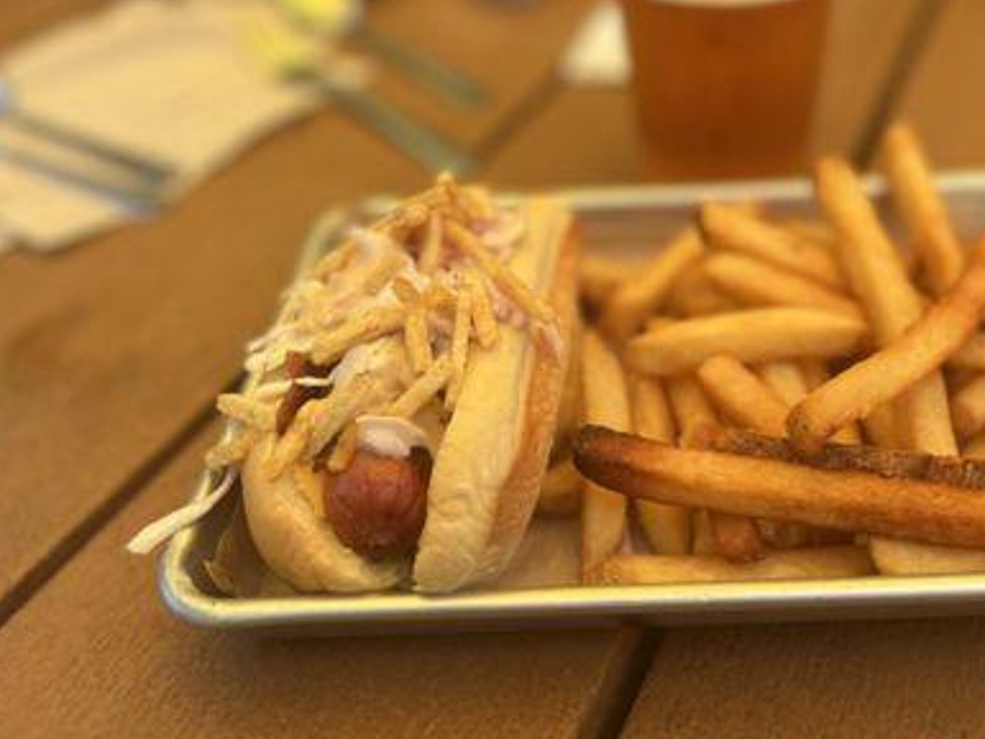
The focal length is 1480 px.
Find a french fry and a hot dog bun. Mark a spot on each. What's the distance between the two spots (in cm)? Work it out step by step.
French fry: at (840, 494), depth ~ 39.0 cm
Hot dog bun: at (461, 461), depth ~ 38.9 cm
Gap in the image plane ~ 10.0 cm
Depth gap = 39.0 - 38.9 = 0.1 cm
Total distance = sqrt(gap in the image plane**2 + depth gap**2) = sqrt(10.0**2 + 0.1**2) = 10.0 cm
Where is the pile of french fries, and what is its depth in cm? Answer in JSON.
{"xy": [843, 402], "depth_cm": 40.7}
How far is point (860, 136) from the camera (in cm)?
66.1
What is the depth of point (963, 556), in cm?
39.0
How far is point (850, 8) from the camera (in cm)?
79.4
